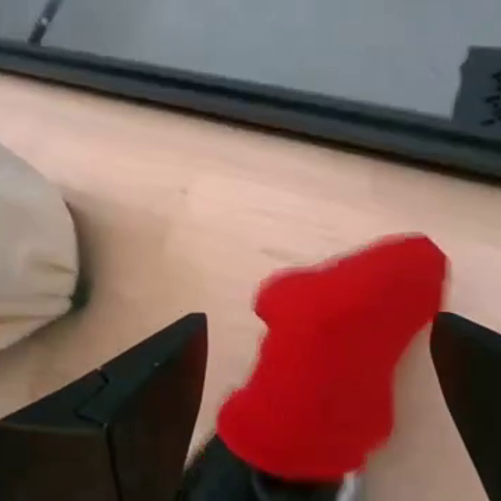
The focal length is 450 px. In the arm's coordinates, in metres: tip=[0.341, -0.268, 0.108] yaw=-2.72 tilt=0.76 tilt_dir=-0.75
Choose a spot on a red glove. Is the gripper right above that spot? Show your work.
Red glove: pixel (341, 347)
Spot straight below the gripper: (358, 354)
Offset right in the picture ≈ -0.005 m
Offset up in the picture ≈ 0.003 m
Picture right, in the arm's axes = (cos(yaw), sin(yaw)) = (cos(-2.72), sin(-2.72)) = (-0.912, -0.409)
Picture up, in the arm's axes = (-sin(yaw), cos(yaw)) = (0.409, -0.912)
Move = offset right × picture right + offset up × picture up = -0.005 × (-0.912, -0.409) + 0.003 × (0.409, -0.912) = (0.006, -0.001) m
Goal = tip + move = (0.341, -0.268) + (0.006, -0.001) = (0.347, -0.269) m
Length of the move = √(0.006² + (-0.001)²) = 0.006 m
Lined up (within 0.02 m)? 0.006 < 0.02, so yes
